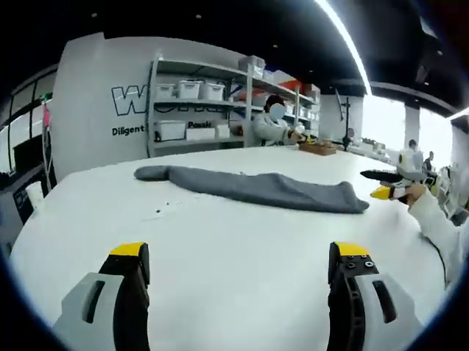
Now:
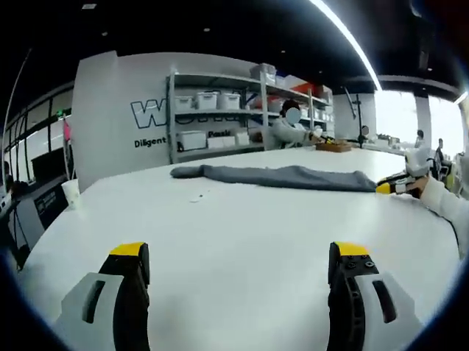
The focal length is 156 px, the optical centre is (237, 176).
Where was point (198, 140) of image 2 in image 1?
[176, 131]
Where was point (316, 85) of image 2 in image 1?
[305, 83]
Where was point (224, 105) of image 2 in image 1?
[206, 95]
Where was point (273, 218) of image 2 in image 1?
[240, 255]
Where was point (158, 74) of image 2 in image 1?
[143, 59]
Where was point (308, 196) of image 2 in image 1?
[287, 219]
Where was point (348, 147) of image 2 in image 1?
[333, 150]
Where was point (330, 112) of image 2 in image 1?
[316, 111]
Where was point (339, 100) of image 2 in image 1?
[327, 100]
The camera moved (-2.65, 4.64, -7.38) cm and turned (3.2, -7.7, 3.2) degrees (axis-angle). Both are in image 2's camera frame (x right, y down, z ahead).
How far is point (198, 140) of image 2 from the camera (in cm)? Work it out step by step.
In image 1: (176, 131)
Lens distortion: too large to triangulate
Estimated depth ≈ 224.1 cm
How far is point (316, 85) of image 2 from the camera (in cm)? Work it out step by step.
In image 1: (305, 83)
Lens distortion: too large to triangulate
Estimated depth ≈ 398.0 cm
